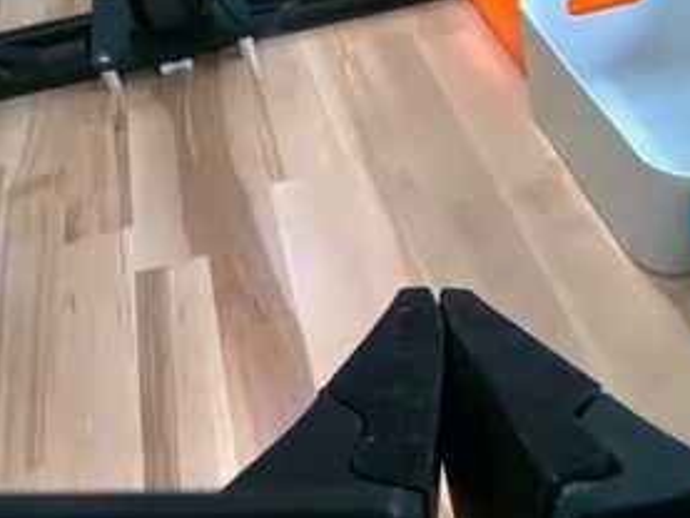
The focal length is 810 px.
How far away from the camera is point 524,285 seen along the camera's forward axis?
0.437 metres

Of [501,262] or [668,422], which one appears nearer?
[668,422]

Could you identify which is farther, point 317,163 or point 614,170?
point 317,163

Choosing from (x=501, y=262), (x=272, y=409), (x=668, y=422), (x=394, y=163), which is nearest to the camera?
(x=668, y=422)

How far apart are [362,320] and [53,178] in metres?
0.253

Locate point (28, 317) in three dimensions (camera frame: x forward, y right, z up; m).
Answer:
(0.468, -0.180, -0.032)

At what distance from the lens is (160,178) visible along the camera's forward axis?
0.537m

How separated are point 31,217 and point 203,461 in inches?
8.93

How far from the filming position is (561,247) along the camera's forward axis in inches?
17.73

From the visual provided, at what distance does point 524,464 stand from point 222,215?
44.9 centimetres

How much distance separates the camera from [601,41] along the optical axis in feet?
1.722

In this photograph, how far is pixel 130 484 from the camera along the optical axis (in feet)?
1.279

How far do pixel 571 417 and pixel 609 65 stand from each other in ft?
1.691

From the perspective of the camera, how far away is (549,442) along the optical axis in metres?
0.066

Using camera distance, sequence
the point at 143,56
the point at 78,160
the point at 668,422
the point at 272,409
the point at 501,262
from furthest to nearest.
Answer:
1. the point at 143,56
2. the point at 78,160
3. the point at 501,262
4. the point at 272,409
5. the point at 668,422

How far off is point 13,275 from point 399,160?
24.7 cm

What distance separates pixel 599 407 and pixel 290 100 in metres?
0.524

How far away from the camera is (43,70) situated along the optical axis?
0.617 metres

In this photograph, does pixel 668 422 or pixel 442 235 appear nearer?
pixel 668 422

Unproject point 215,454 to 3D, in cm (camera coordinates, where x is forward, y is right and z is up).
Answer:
(39.5, -6.1, -9.2)

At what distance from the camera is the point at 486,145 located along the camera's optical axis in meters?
0.517

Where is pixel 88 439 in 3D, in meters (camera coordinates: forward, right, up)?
(0.410, -0.126, -0.088)

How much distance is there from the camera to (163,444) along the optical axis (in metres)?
0.402
